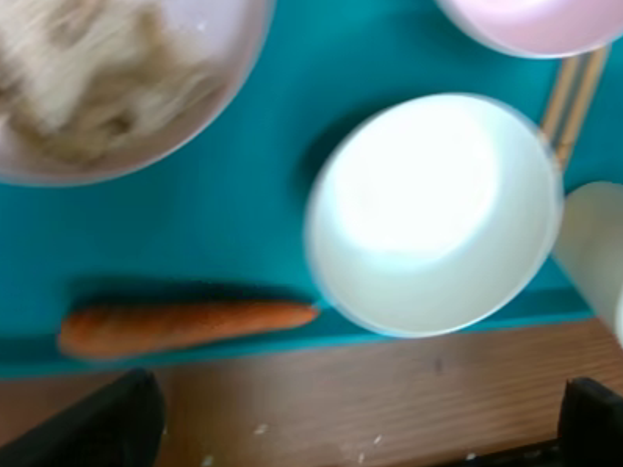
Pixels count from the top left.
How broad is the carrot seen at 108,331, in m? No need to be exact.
The carrot seen at 108,331: about 0.02 m.
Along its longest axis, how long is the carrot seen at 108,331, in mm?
Probably 115 mm.
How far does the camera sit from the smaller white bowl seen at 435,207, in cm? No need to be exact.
28 cm, roughly.
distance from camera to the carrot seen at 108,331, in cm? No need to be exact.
25 cm.
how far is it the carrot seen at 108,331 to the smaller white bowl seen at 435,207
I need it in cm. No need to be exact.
About 18 cm apart.
